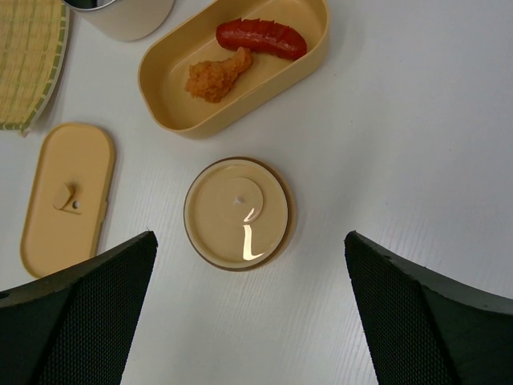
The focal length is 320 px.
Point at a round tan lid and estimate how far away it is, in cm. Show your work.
Location: (236, 212)
Edge pixels: (202, 172), (271, 256)
Size in the image = √((271 - 202)² + (256 - 172)²) = 109 px
Physical size ≈ 10.6 cm
Depth = focal length · physical size / size in the image = 320 · 10.6 / 109 = 31.1 cm
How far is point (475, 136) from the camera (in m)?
0.267
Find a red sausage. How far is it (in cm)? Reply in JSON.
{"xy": [260, 38], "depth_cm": 29.3}
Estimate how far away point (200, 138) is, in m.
0.320
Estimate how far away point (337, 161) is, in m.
0.294
